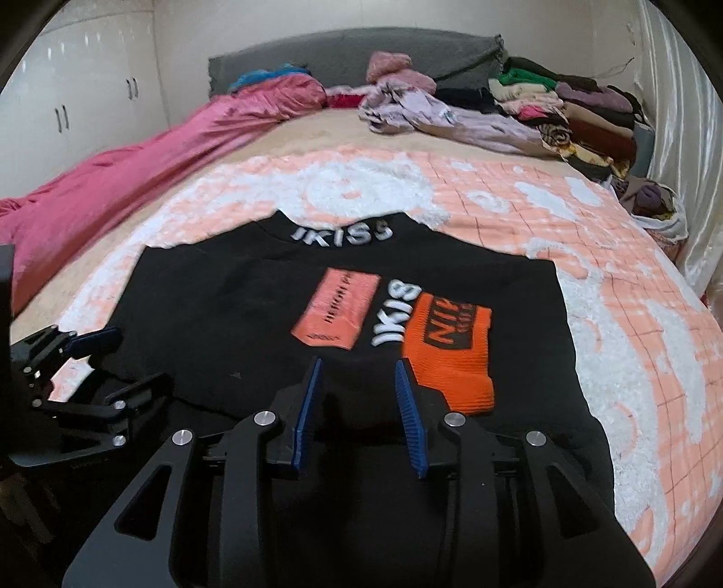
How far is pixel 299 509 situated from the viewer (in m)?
0.10

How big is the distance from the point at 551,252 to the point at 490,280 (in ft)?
0.39

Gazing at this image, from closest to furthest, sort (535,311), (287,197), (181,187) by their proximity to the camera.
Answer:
(535,311), (287,197), (181,187)

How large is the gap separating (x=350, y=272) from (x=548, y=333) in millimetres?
152

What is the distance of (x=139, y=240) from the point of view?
0.33 metres

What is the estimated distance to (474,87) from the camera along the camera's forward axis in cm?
130.0

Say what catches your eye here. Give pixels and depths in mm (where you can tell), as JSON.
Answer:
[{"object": "orange patches", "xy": [452, 353], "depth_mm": 150}, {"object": "peach-and-white blanket", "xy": [609, 281]}]

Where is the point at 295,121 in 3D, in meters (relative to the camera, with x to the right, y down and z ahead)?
(-0.286, -0.790, 1.043)

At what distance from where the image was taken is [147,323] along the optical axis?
0.17 metres

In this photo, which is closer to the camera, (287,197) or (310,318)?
(310,318)

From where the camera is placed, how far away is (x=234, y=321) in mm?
174

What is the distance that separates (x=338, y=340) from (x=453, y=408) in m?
0.08

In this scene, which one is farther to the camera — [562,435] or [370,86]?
[370,86]

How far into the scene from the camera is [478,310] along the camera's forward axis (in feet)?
0.56

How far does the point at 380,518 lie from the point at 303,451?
6.9cm

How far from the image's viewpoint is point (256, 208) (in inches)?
13.56

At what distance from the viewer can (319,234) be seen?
0.26m

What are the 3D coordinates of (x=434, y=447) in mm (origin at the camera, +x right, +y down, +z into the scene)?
(21, 42, 68)
